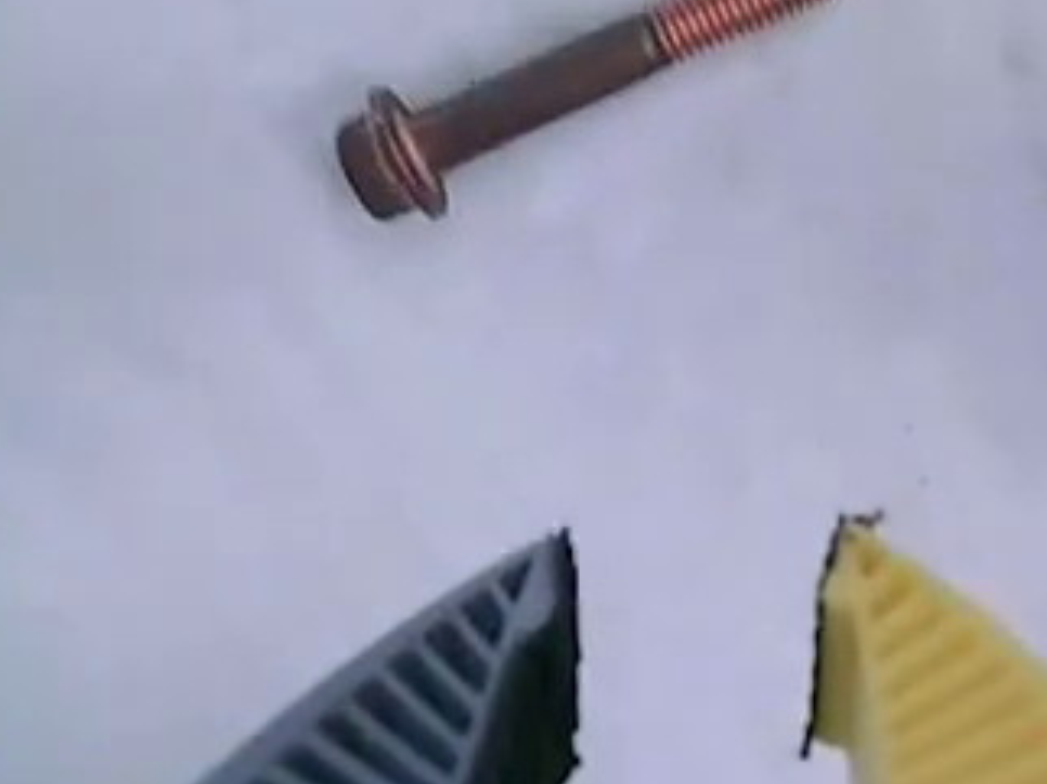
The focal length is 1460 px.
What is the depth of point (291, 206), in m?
0.231
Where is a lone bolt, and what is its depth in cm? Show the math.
Position in the image: (586, 76)
Edges: (347, 175), (808, 8)
Size in pixels = sqrt((808 - 347)^2 + (175 - 8)^2) = 490 px
Physical size ≈ 7.4 cm
Distance from the camera = focal length * physical size / size in pixels = 1460 * 7.4 / 490 = 22.0 cm
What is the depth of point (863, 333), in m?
0.233
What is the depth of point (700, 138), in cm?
22.4
